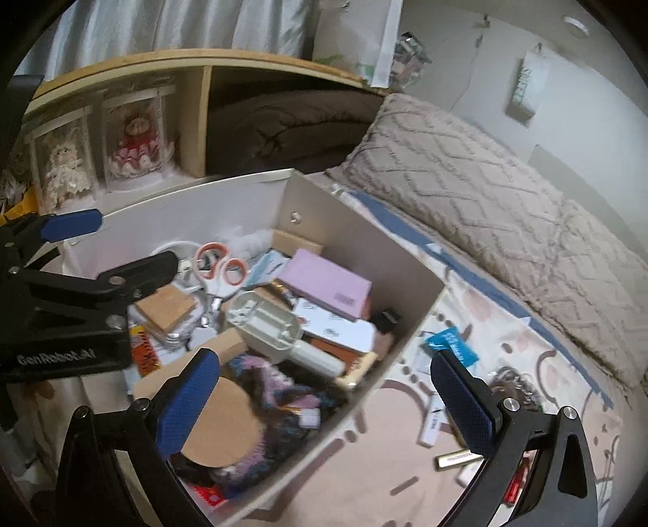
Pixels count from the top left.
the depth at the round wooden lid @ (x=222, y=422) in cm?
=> 13.5 cm.
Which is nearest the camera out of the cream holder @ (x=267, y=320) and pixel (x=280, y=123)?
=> The cream holder @ (x=267, y=320).
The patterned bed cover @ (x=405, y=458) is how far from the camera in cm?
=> 20.3 cm.
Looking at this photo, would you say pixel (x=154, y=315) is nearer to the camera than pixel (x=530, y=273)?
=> Yes.
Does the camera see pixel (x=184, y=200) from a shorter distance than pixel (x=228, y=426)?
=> No.
